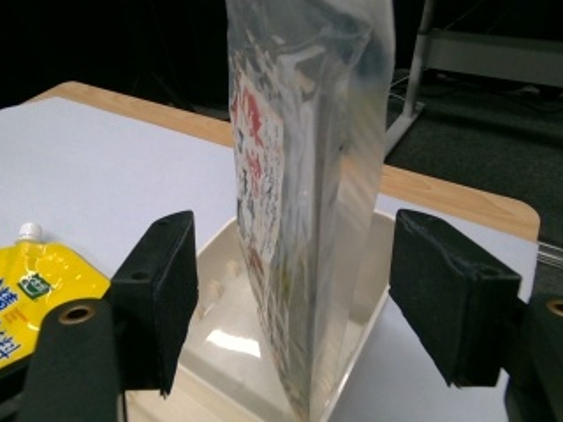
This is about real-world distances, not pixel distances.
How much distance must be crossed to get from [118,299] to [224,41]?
5.546 feet

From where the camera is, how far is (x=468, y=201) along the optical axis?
423 millimetres

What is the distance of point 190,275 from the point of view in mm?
91

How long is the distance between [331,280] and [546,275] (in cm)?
127.1

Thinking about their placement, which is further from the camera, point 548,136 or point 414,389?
point 548,136

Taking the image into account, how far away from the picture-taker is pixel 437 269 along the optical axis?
82 mm

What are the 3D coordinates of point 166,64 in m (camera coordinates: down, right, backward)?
(-0.625, -0.490, -1.598)

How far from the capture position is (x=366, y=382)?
0.897 feet

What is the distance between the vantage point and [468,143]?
161.0 cm

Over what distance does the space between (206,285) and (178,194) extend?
0.153m

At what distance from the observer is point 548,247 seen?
3.938ft

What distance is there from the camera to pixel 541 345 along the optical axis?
2.45 inches

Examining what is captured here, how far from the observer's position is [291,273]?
12.0 cm

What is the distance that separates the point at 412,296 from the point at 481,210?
14.46 inches

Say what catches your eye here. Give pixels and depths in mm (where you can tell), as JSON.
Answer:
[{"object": "bag", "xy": [303, 176]}, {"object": "tray", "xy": [368, 291], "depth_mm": 302}]

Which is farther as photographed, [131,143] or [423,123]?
[423,123]

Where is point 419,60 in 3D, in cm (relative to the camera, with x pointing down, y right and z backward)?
(-60.5, 55.3, -156.2)

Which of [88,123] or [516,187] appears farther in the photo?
[516,187]
